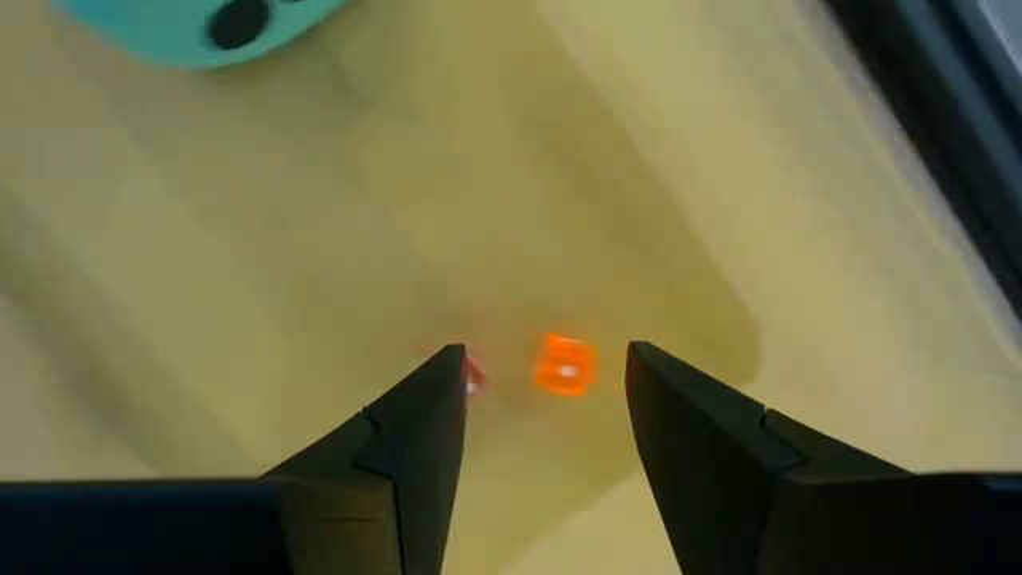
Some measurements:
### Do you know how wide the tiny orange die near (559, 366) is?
about 1.9 centimetres

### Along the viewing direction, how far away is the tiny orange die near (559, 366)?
about 15.8 centimetres

